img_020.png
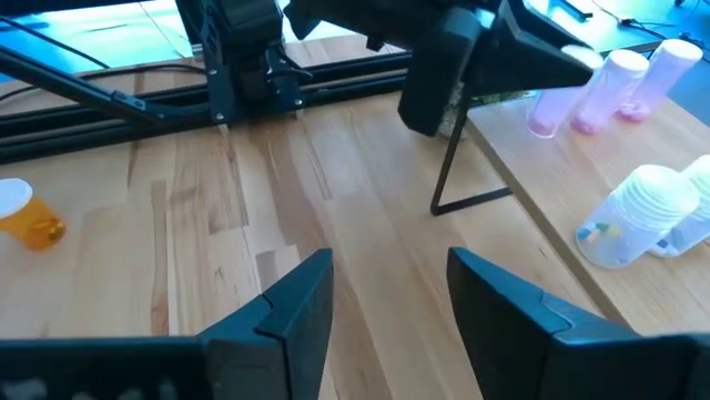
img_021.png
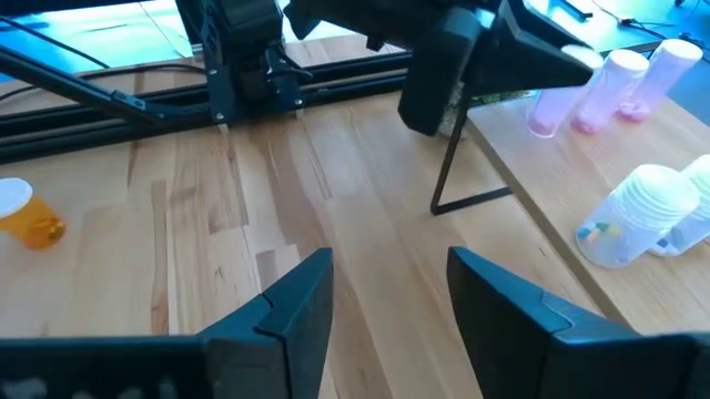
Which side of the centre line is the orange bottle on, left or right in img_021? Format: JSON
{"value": "left"}
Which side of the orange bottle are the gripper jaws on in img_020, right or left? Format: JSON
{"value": "right"}
